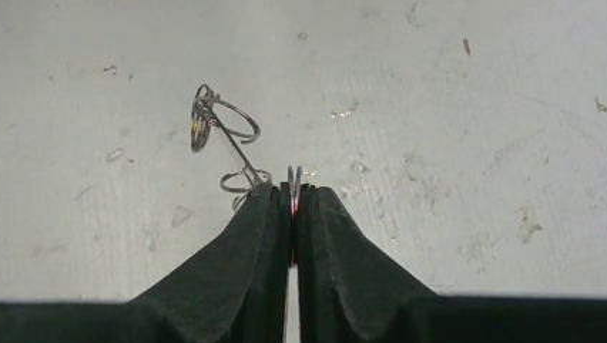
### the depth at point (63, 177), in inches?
approximately 15.3 in

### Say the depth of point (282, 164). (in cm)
approximately 38.6 cm

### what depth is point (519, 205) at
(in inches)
approximately 14.7 in

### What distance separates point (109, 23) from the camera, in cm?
approximately 42.1 cm

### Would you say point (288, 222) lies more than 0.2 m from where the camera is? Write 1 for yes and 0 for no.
0

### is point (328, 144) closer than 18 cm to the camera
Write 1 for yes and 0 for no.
0

